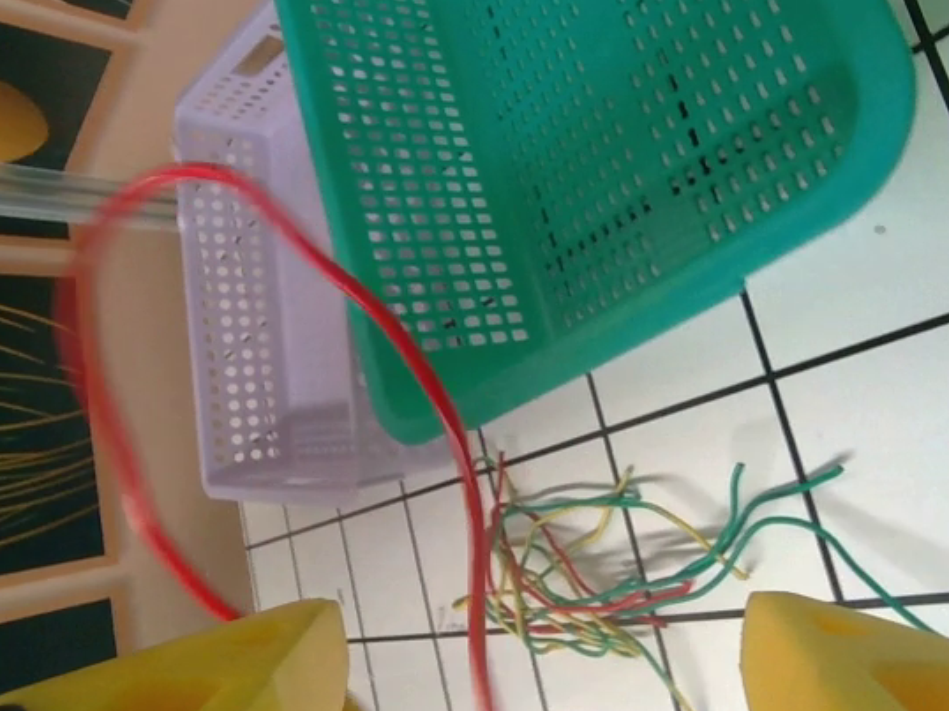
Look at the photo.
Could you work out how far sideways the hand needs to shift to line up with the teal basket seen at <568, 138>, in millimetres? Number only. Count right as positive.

20

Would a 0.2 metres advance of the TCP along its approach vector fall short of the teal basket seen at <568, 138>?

Yep

